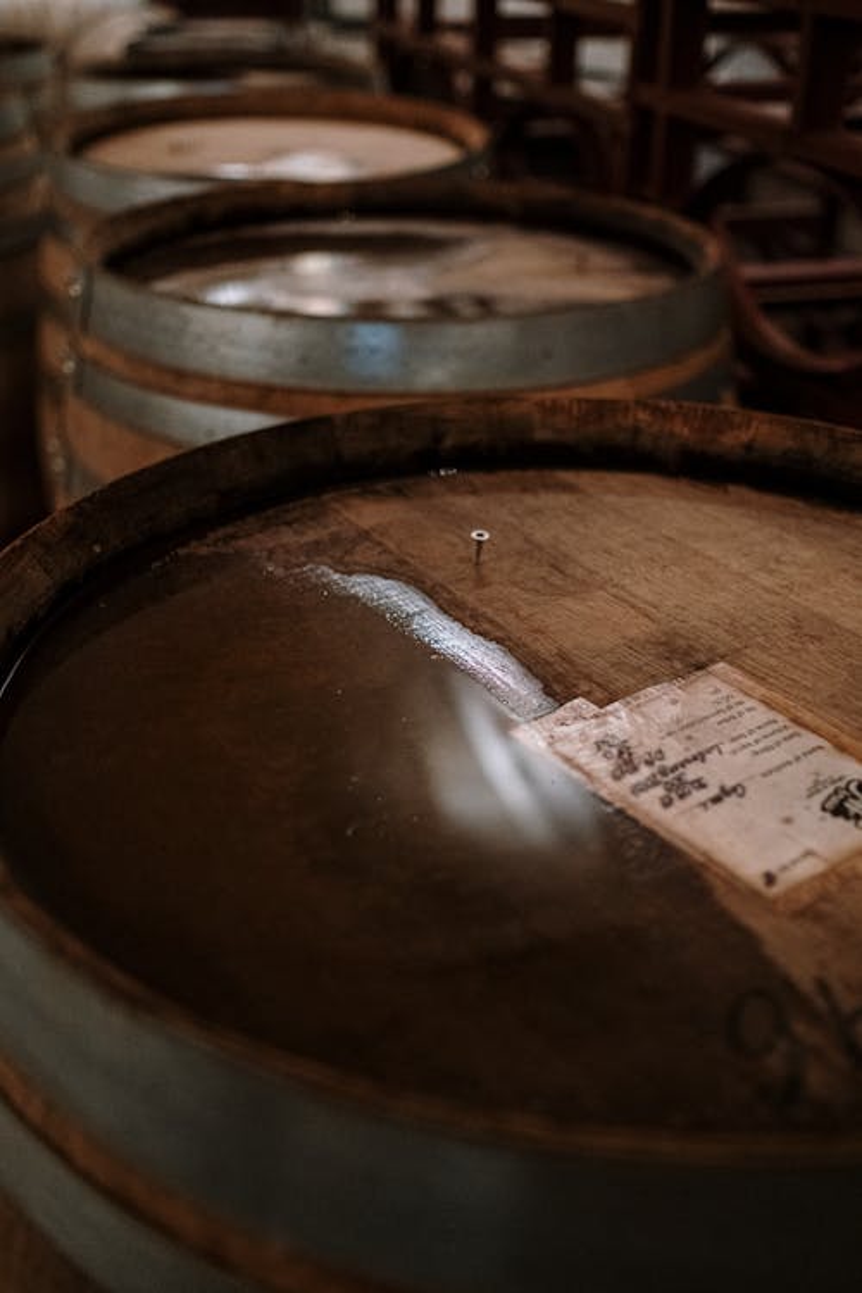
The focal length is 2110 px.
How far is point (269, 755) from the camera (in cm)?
140.8
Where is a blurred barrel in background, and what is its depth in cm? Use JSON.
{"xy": [371, 309], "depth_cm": 204.5}
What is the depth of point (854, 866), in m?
1.326
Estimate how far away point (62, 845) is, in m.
1.342
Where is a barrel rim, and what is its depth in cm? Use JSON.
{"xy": [393, 338], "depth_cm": 181.5}
